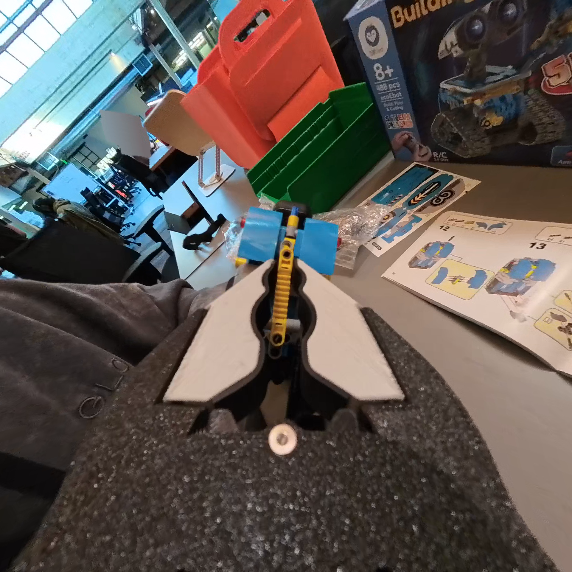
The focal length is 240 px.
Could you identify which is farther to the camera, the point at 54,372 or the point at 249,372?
the point at 54,372

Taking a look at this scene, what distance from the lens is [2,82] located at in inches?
154.26

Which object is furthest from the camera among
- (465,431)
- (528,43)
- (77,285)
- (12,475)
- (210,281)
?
(210,281)

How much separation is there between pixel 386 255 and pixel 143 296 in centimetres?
38.6

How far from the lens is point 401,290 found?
307 millimetres

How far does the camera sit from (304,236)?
6.25 inches

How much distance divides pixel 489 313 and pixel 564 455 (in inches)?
4.35

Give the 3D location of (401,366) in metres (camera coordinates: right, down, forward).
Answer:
(0.034, 0.024, 0.072)

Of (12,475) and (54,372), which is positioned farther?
(54,372)

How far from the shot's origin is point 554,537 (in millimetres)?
155

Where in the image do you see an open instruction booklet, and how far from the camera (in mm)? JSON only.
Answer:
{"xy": [483, 278], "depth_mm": 251}

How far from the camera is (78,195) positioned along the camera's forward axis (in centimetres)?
441.3

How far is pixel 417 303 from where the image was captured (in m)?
0.286

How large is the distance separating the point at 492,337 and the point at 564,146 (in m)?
0.230

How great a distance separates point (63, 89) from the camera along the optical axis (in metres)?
4.314

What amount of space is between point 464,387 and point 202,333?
24.9 cm

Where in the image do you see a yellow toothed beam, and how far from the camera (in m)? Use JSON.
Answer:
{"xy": [281, 297], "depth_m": 0.133}

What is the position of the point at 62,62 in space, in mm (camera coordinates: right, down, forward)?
(-3848, -3853, 4136)

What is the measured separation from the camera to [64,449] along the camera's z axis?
0.213 meters
